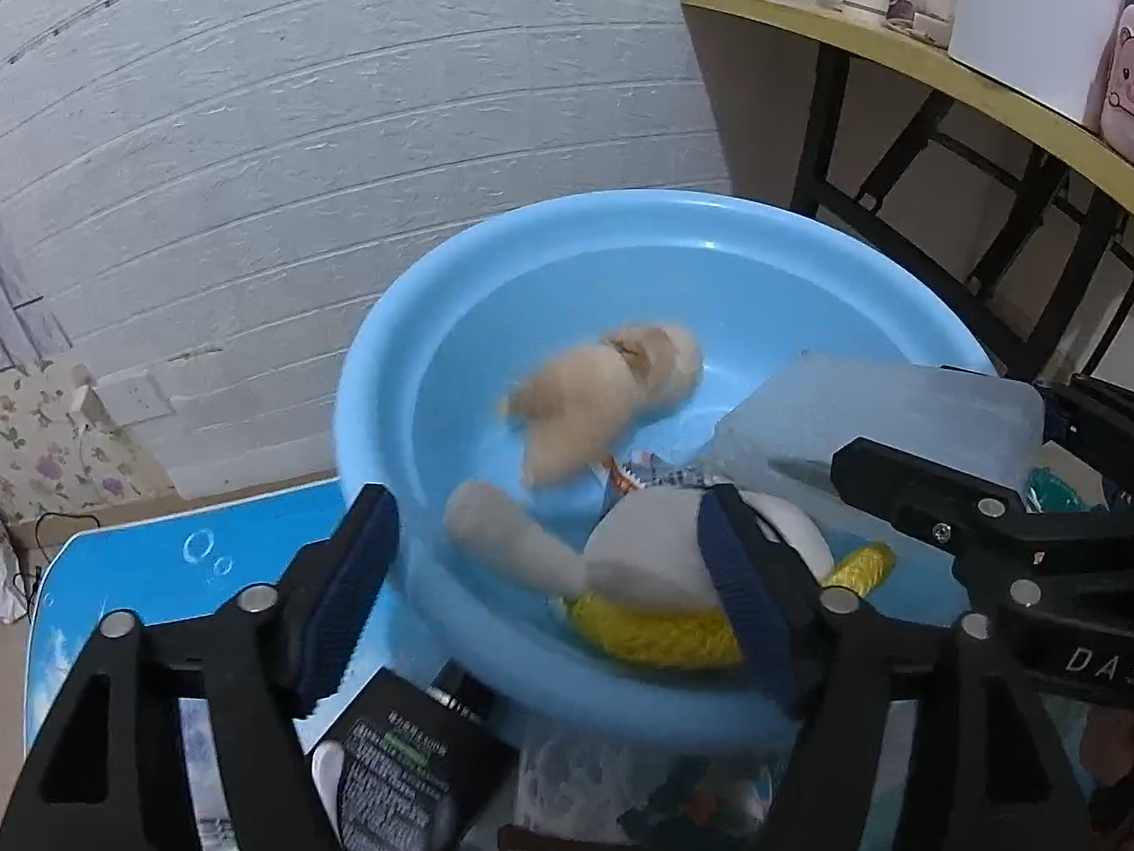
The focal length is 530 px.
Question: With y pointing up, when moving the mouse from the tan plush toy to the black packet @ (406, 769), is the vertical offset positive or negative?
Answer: Negative.

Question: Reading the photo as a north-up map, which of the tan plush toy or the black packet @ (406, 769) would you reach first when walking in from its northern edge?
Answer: The tan plush toy.

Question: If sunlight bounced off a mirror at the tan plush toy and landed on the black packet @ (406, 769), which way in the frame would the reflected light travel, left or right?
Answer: Left.

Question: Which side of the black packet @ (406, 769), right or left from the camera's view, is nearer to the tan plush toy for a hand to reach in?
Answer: Right.

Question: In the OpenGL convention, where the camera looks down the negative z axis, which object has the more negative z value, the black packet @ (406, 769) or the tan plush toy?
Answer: The tan plush toy.

